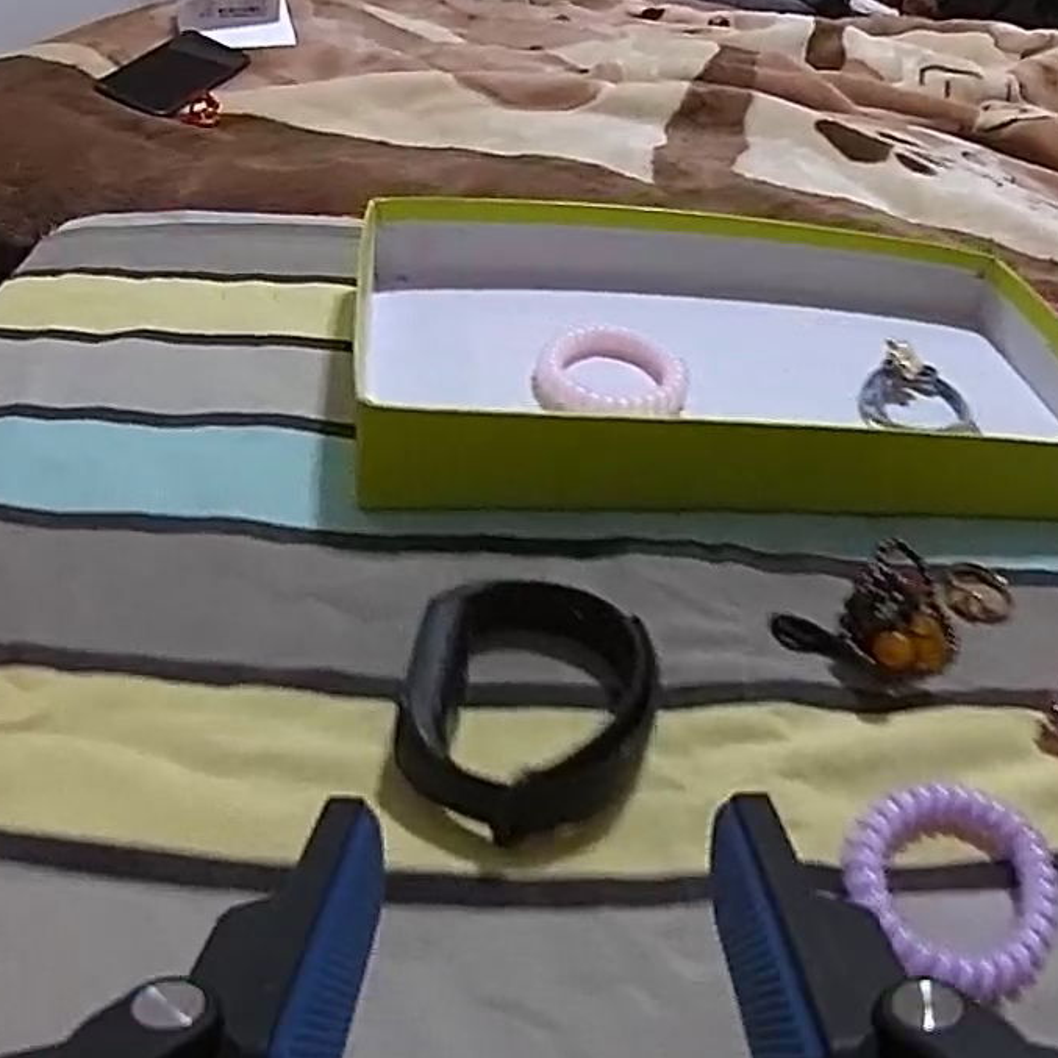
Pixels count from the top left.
**Question:** What depth would a depth sensor at the camera report for the brown blanket at 341,116?
(A) 1084 millimetres
(B) 716 millimetres
**Answer:** (B)

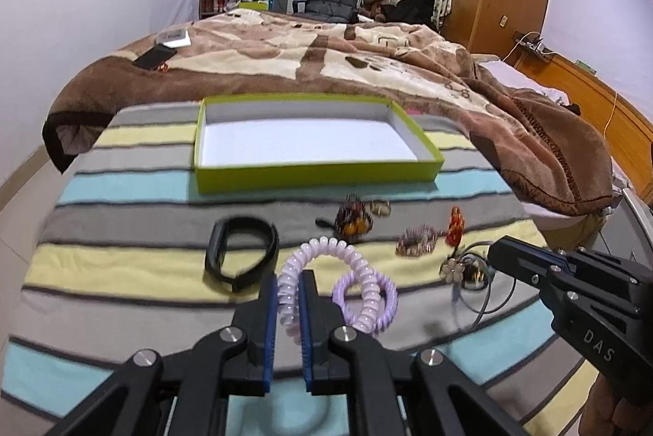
**Question:** What depth would a depth sensor at the camera report for the black wristband at 230,225?
(A) 228 millimetres
(B) 151 millimetres
**Answer:** (A)

